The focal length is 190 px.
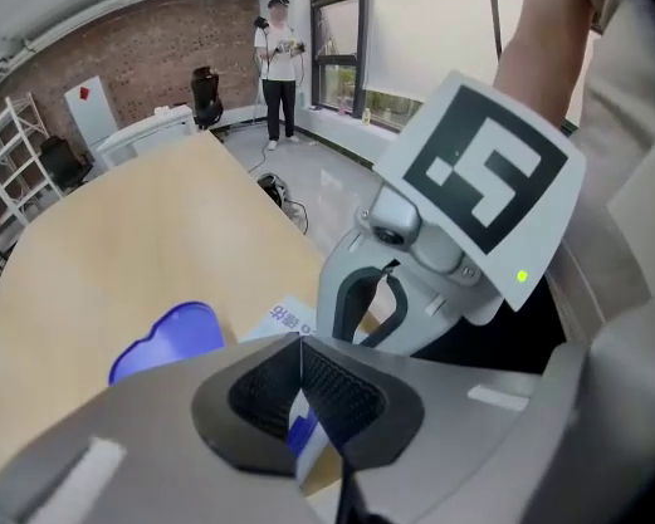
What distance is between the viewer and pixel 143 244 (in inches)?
9.77

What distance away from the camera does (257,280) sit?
0.24 metres

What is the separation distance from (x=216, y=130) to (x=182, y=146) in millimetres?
3225

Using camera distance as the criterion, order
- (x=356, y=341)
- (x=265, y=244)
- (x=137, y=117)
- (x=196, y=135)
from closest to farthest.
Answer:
(x=356, y=341), (x=265, y=244), (x=196, y=135), (x=137, y=117)

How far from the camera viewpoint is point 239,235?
0.915 ft

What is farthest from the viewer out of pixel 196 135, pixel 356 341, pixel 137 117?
pixel 137 117

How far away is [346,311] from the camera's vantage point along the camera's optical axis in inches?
5.79

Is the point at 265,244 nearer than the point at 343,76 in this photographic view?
Yes

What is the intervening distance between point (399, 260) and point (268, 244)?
204 mm

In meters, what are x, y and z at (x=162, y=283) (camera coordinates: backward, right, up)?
(-0.216, -0.239, -0.037)

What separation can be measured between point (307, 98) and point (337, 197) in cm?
205.3

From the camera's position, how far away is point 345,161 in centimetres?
210.2

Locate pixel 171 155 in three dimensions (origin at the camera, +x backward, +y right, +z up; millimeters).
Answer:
(-457, -532, 367)

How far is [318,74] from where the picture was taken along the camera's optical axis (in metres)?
2.04

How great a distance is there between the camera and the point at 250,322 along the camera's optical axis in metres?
0.21

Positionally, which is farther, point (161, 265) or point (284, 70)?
point (284, 70)

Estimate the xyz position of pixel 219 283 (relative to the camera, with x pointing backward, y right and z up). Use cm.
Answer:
(-23.0, -14.5, -3.2)

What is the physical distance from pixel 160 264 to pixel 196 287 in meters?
0.09

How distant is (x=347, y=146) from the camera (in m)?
2.07

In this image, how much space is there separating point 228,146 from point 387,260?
3.11 m

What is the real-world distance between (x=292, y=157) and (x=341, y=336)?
2.38 meters

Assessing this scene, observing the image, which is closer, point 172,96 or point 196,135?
point 196,135

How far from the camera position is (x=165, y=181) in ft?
1.19
